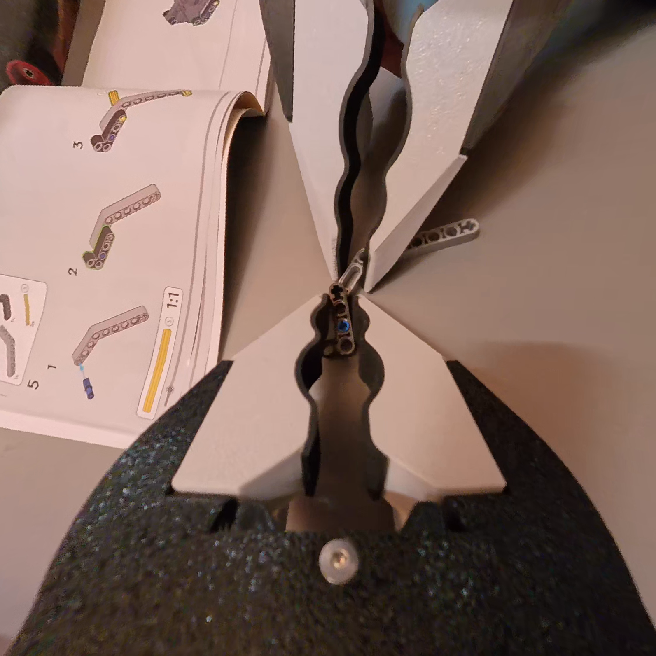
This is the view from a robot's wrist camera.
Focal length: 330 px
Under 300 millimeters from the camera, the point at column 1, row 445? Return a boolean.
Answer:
True
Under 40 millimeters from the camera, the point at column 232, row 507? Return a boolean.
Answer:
False
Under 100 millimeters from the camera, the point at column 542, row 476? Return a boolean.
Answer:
True
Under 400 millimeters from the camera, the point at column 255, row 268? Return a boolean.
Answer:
True
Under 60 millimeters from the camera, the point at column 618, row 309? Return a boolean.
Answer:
False
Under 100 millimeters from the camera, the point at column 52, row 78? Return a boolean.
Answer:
False
